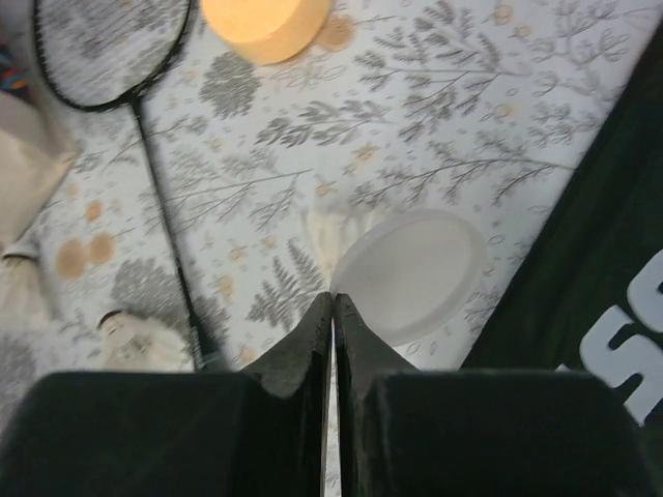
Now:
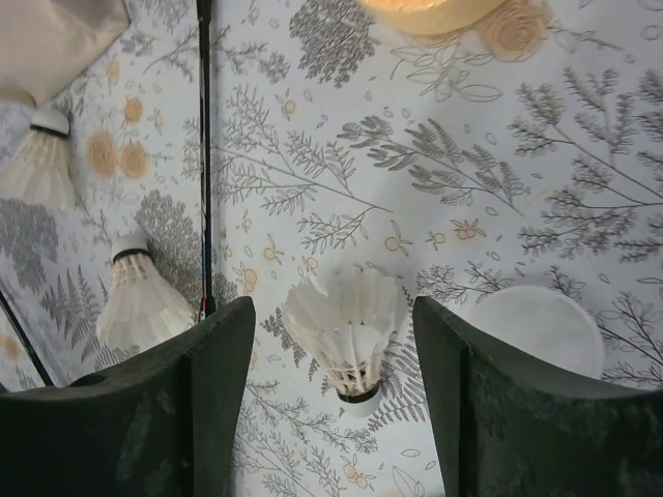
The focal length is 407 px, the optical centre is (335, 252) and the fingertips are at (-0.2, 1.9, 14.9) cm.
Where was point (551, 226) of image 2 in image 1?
[414, 119]
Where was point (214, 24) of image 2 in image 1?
[146, 121]
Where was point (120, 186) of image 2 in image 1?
[92, 277]
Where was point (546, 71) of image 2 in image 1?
[364, 44]
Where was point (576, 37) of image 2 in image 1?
[370, 22]
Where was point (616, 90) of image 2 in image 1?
[405, 34]
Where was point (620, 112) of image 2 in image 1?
[413, 43]
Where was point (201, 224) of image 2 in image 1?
[172, 264]
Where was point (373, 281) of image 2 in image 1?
[319, 224]
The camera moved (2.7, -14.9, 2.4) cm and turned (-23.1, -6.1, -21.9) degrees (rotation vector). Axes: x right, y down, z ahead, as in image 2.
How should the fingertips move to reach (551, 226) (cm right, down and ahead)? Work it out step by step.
Same point in image 1: (414, 119)
Lens distortion: small
Corrected for the turn = (414, 119) rotated by (23.1, 6.1, 21.9) degrees = (579, -43)
Disparity in y = -43 − 226 = -269 px
Pixels from centre = -43 − 252 = -295 px
Depth = (focal length × move down − pixels from centre × move ahead) / disparity = (407 × (-14.9) − (-295) × 2.4) / (-269) = (-6064.3 − (-708)) / (-269) = -5356.3 / (-269) = 19.9 cm
Right of the camera = (x − centre x) × depth / focal length = (551 − 335) × 19.9 / 407 = 10.6 cm
Down from the camera = (y − centre y) × depth / focal length = (226 − 252) × 19.9 / 407 = -1.3 cm
Offset = (right, down, depth) − fingertips = (10.6, -1.3, 19.9) − (-0.2, 1.9, 14.9) = (10.8, -3.2, 5.0) cm
Would closing now pinch that exact spot? no
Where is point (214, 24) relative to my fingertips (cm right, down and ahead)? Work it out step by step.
Same point in image 1: (146, 121)
Lens distortion: small
Corrected for the turn = (146, 121) rotated by (23.1, 6.1, 21.9) degrees = (262, -163)
Disparity in y = -163 − 24 = -187 px
Pixels from centre = -163 − 252 = -415 px
Depth = (focal length × move down − pixels from centre × move ahead) / disparity = (407 × (-14.9) − (-415) × 2.4) / (-187) = (-6064.3 − (-996)) / (-187) = -5068.3 / (-187) = 27.1 cm
Right of the camera ≈ -8.1 cm
Down from the camera ≈ -15.4 cm
Offset = (right, down, depth) − fingertips = (-8.1, -15.4, 27.1) − (-0.2, 1.9, 14.9) = (-7.9, -17.3, 12.2) cm
Would closing now pinch that exact spot? no
